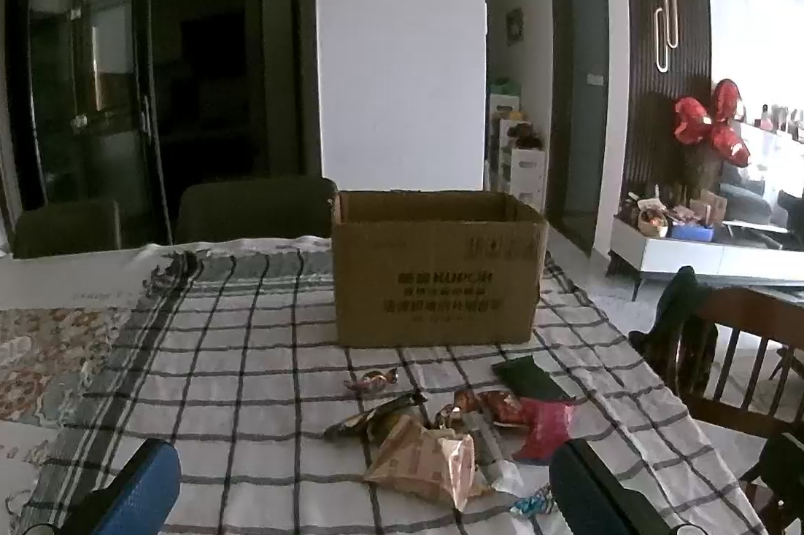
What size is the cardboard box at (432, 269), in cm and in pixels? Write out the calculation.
Actual size ≈ 22.5 cm
Edge pixels: (334, 269), (542, 269)
Size in pixels = 542 - 334 = 208 px
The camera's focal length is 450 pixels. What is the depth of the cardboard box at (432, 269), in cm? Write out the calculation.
Distance = focal length × actual size / size in pixels = 450 × 22.5 / 208 = 48.7 cm
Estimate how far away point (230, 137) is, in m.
1.641
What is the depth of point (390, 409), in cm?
37.5
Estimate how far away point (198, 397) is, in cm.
43.1
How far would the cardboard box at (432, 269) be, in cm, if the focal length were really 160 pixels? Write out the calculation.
Distance = focal length × actual size / size in pixels = 160 × 22.5 / 208 = 17.3 cm
